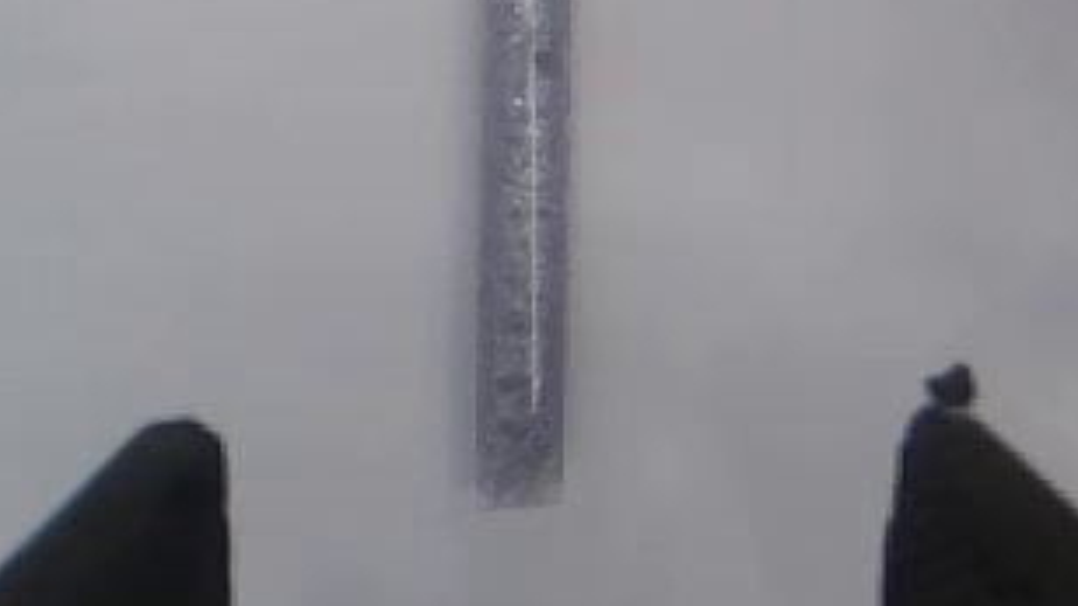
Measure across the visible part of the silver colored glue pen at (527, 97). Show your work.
True span: about 1.3 cm
Opposite edges: (486, 97), (570, 99)
Span in the image = sqrt((570 - 486)^2 + (99 - 97)^2) = 84 px
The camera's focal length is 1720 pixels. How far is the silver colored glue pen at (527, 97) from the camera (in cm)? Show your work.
Distance = focal length * true span / span in the image = 1720 * 1.3 / 84 = 26.6 cm
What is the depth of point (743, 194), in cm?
28.3
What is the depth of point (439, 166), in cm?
27.8
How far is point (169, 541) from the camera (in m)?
0.102
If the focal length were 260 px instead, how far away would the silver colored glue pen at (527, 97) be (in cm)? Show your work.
Distance = focal length * true span / span in the image = 260 * 1.3 / 84 = 4.0 cm
